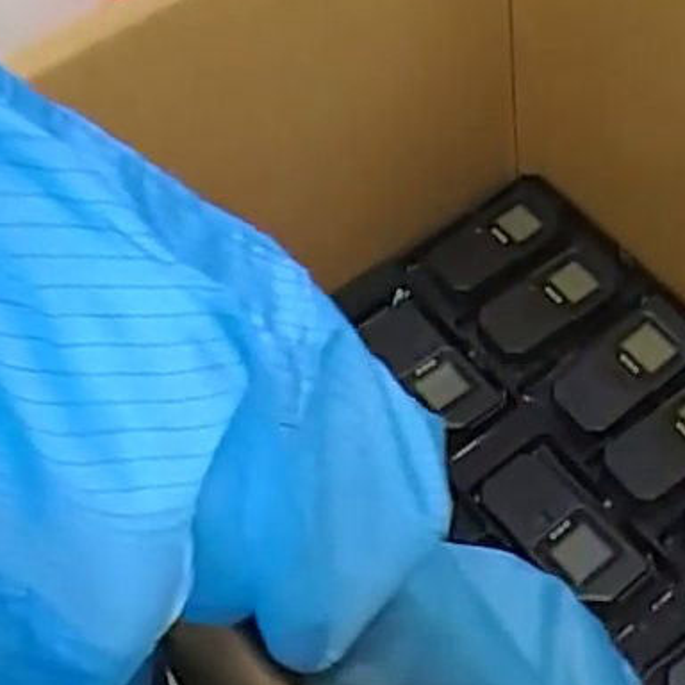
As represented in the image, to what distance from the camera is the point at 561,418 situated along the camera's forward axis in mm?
690

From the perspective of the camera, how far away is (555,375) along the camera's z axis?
2.316 feet

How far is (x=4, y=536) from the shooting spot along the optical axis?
0.221m

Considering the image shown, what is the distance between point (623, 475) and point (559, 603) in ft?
0.664

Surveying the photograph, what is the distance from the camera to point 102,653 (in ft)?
0.822

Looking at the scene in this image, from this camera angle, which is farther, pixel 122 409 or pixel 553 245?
pixel 553 245

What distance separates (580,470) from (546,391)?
63 millimetres

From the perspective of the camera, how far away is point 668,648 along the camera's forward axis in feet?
1.946

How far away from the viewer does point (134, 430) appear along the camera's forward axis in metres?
0.198

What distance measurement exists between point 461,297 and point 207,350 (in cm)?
55.5

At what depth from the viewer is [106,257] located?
19.3 cm

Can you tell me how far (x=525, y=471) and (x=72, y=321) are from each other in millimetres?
522

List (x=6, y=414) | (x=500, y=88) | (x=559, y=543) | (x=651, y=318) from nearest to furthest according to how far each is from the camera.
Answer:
1. (x=6, y=414)
2. (x=500, y=88)
3. (x=559, y=543)
4. (x=651, y=318)

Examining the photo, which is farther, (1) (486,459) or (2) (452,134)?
(1) (486,459)

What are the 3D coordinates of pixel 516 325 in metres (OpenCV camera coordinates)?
(0.127, -0.012, 0.726)

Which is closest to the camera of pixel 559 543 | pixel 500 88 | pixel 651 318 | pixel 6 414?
pixel 6 414

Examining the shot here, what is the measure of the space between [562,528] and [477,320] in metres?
0.167

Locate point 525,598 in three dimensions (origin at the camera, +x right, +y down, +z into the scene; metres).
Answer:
(0.086, 0.120, 0.466)

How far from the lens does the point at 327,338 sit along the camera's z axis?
12.57 inches

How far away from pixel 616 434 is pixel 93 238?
0.542 metres

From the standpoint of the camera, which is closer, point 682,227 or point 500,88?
point 500,88

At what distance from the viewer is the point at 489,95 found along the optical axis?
1.879ft

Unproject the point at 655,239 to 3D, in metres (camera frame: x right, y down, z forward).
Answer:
(0.228, -0.075, 0.714)
